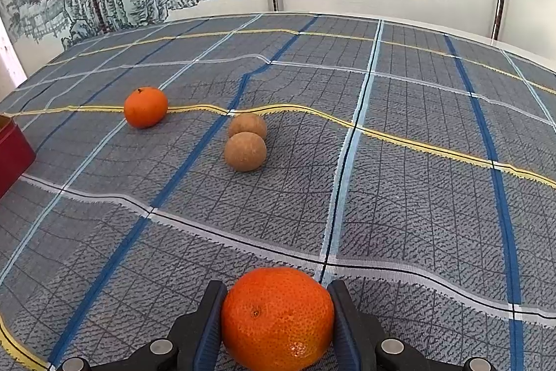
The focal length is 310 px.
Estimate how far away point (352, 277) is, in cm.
13.4
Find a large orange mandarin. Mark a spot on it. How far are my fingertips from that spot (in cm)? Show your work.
Where the fingertips would meet: pixel (277, 293), depth ≈ 12.9 cm
Large orange mandarin: pixel (278, 315), depth ≈ 9.1 cm
Forward = object depth - fingertip depth = 9.1 - 12.9 = -3.8 cm
Right of the fingertips ≈ 0.0 cm
Down from the fingertips ≈ -0.4 cm
Straight-line distance = sqrt(forward^2 + right^2 + down^2) = sqrt((-3.8)^2 + 0.0^2 + (-0.4)^2) = 3.8 cm
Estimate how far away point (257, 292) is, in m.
0.099
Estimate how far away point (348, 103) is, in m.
0.231
